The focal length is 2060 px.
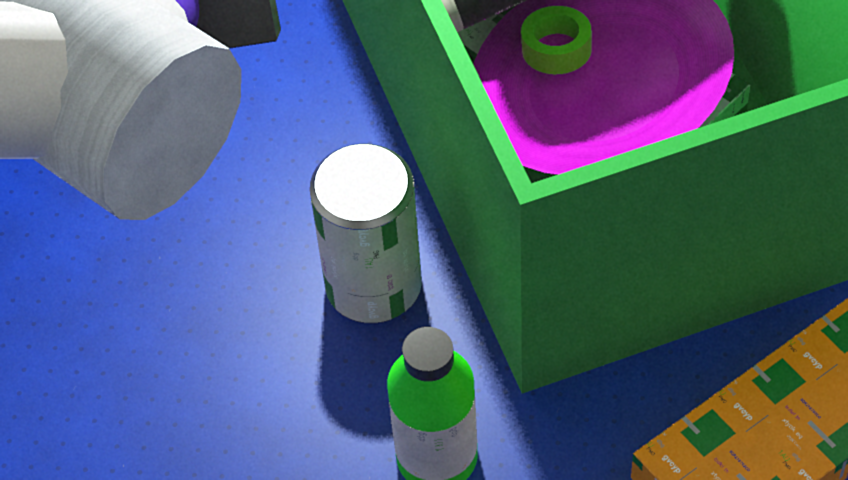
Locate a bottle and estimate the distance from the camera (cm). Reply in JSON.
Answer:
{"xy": [433, 409], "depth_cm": 122.9}

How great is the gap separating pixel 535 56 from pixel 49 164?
0.596 meters

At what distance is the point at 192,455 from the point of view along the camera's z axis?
133.3 cm

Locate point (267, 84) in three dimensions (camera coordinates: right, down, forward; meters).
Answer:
(-0.114, -0.113, 1.498)

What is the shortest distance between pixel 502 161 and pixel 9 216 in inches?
16.82

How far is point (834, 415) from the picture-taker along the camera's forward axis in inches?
50.76

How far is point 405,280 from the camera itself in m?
1.352

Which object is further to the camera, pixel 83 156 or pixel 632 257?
pixel 632 257

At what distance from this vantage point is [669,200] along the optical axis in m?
1.219

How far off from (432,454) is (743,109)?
364 mm

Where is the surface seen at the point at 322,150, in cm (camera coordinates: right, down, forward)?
(-7.2, -6.4, 146.3)

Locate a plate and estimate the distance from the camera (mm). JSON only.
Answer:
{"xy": [619, 85], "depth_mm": 1414}

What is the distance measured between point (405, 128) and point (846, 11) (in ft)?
1.095

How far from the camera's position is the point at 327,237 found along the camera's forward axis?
130.7 cm

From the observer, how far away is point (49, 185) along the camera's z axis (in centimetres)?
145.7

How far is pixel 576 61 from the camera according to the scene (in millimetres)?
1420

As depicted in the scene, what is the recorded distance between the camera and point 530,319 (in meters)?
1.273

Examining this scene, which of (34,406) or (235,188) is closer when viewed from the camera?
(34,406)

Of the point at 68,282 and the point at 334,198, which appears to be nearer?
the point at 334,198
